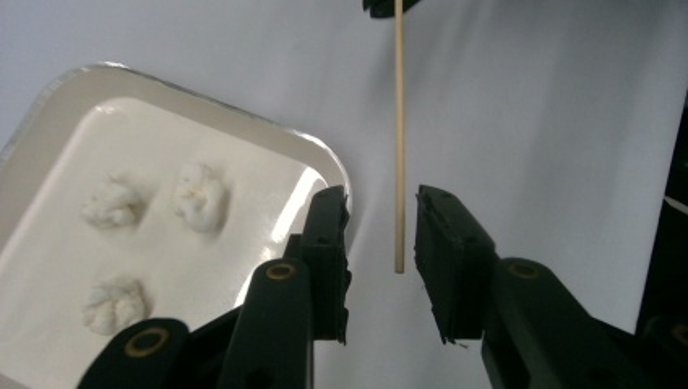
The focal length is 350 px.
Prompt: depth from camera for the spot at pixel [557, 76]
Response: Approx. 0.17 m.

Prompt: Give the depth of the spot at pixel [633, 88] relative to the camera.
Response: Approx. 0.17 m.

Prompt: depth from camera for the tray at [51, 114]
Response: Approx. 0.16 m.

Prompt: I need to know which of the spot at pixel [309, 240] and the spot at pixel [94, 352] is farther from the camera.
Response: The spot at pixel [94, 352].

